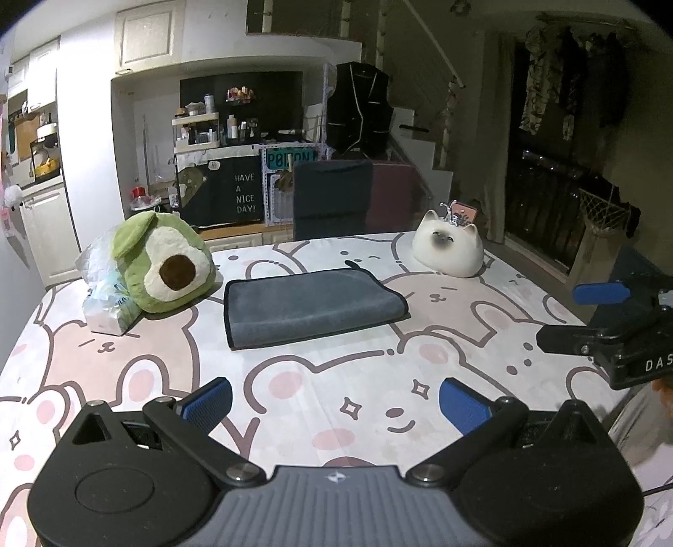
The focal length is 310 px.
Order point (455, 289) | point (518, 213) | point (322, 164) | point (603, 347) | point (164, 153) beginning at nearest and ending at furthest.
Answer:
1. point (603, 347)
2. point (455, 289)
3. point (322, 164)
4. point (164, 153)
5. point (518, 213)

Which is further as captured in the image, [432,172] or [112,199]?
[432,172]

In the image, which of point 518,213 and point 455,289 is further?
point 518,213

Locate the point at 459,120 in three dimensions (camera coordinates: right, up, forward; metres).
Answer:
(1.211, 1.832, 2.513)

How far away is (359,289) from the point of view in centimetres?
59.0

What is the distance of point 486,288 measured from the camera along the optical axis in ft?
2.11

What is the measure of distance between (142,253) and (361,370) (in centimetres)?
41.4

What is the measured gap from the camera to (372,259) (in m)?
0.72

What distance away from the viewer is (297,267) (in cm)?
67.7

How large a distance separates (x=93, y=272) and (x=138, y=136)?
85.76 inches

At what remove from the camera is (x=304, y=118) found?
2185mm

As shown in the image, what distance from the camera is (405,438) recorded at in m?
0.35

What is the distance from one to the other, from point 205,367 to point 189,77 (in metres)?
2.40

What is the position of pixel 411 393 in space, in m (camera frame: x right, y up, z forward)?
(0.102, -0.116, 0.405)

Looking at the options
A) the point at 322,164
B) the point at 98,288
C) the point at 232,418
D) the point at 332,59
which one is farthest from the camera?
the point at 332,59

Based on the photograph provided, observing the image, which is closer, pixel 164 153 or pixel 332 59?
pixel 332 59

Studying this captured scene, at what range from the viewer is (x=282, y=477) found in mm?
58

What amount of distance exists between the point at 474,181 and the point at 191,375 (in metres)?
3.36

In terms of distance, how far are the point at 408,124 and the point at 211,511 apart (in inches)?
99.23

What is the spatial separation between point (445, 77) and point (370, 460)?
2.73 meters

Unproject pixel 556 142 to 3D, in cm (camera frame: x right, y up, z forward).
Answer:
(190.1, 141.8, 192.9)

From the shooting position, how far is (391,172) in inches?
79.41

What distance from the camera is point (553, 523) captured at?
1.41 inches
